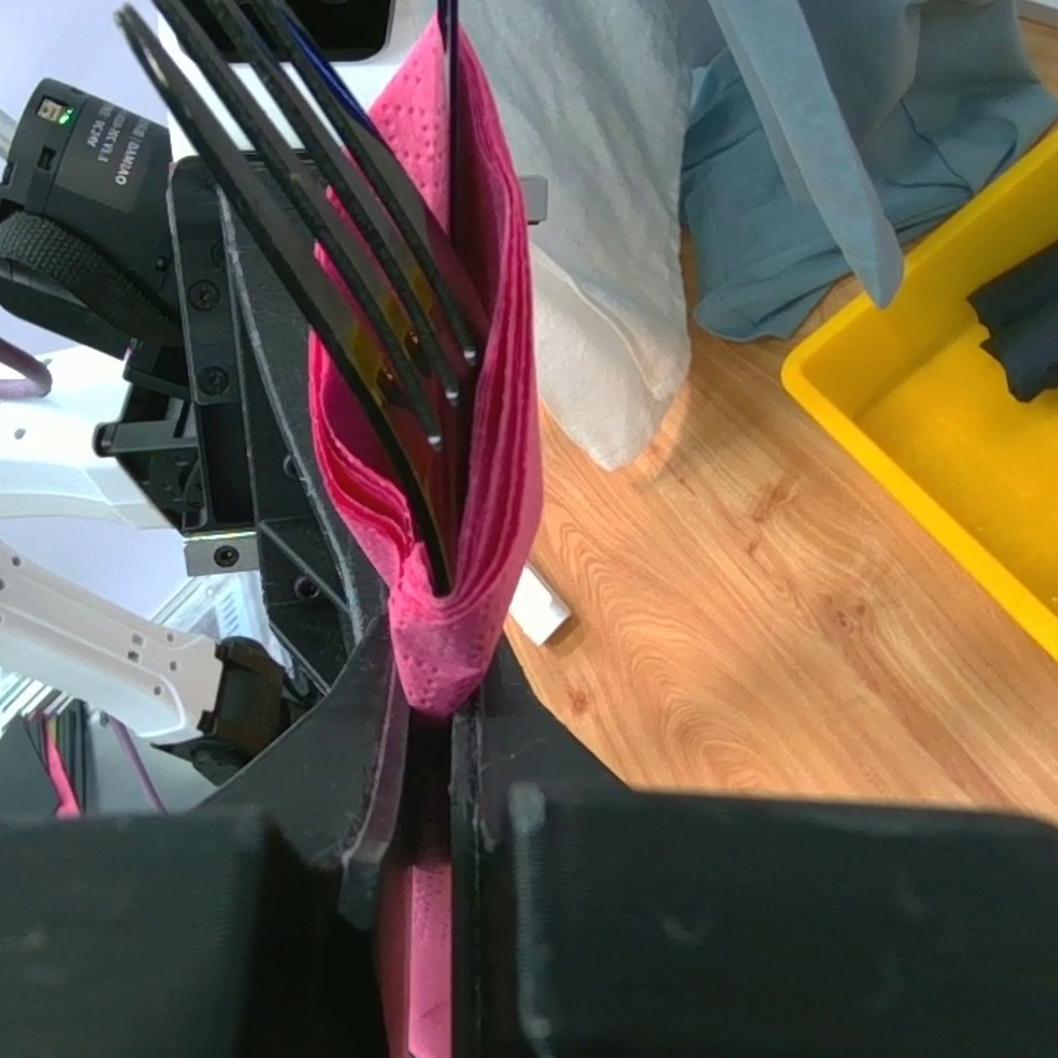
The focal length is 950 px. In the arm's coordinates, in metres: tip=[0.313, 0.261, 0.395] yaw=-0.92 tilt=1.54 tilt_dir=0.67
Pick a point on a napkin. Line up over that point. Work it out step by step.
Napkin: pixel (479, 529)
Spot straight below the gripper: (1007, 1008)
Error right in the picture ≈ 0.036 m (measured parallel to the ground, though from here the point appears left of the landing spot)
Error up in the picture ≈ -0.017 m (measured parallel to the ground, though from here the point appears above the landing spot)
Picture right, in the arm's axes = (cos(yaw), sin(yaw)) = (cos(-0.92), sin(-0.92)) = (0.606, -0.796)
Picture up, in the arm's axes = (-sin(yaw), cos(yaw)) = (0.796, 0.606)
Move = error right · picture right + error up · picture up = 0.036 · (0.606, -0.796) + (-0.017) · (0.796, 0.606) = (0.008, -0.039) m
New position = tip + move = (0.313, 0.261) + (0.008, -0.039) = (0.321, 0.222) m
Length of the move = √(0.008² + (-0.039)²) = 0.040 m
Lined up before moving (within 0.02 m)? 0.040 ≥ 0.02, so no
